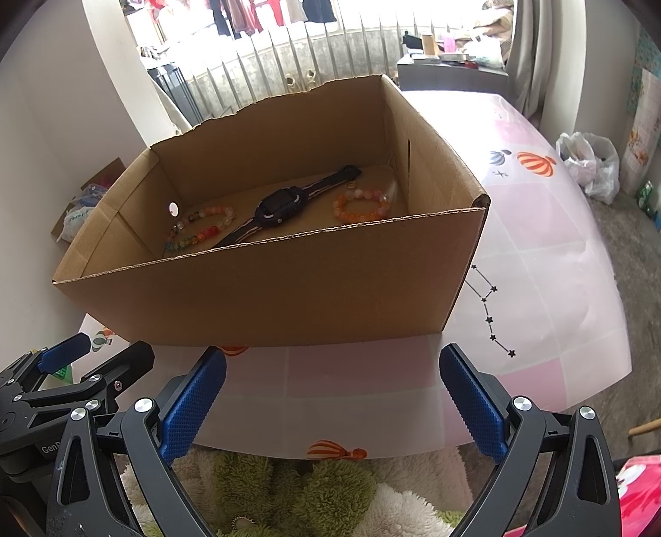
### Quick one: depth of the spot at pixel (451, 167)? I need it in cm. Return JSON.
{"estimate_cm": 8.5}

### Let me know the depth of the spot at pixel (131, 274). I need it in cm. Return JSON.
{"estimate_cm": 9.5}

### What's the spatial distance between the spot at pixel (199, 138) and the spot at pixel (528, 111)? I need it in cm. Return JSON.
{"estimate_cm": 130.7}

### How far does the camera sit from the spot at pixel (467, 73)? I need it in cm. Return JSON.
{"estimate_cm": 76.2}

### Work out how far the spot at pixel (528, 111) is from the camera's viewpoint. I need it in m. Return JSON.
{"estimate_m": 0.779}

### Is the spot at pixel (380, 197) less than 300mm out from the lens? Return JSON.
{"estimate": true}

